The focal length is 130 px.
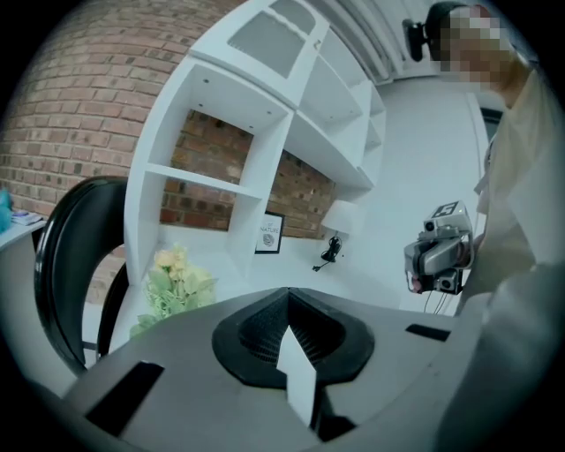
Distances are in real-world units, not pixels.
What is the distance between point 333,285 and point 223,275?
39.3cm

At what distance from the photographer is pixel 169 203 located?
408 mm

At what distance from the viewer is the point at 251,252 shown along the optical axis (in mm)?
338

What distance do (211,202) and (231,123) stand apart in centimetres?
31.7

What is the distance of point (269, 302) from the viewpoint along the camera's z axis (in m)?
0.08

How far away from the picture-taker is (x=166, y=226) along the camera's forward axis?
0.37 m

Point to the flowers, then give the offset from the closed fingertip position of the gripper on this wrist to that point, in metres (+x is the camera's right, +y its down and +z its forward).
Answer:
[175, 284], offset (-0.191, 0.048, 0.064)

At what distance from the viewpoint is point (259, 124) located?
0.38m

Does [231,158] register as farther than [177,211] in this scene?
Yes

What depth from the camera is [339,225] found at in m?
0.69

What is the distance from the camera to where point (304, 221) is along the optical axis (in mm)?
868

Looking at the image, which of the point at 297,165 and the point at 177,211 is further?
the point at 297,165

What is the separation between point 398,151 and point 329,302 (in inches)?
37.47

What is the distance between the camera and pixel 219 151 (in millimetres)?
467

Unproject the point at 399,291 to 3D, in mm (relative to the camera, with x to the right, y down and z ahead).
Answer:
(573, 340, 505)

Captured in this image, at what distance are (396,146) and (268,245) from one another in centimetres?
94.4

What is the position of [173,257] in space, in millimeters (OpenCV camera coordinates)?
(-192, 57, 187)

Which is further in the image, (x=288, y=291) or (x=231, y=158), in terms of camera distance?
(x=231, y=158)
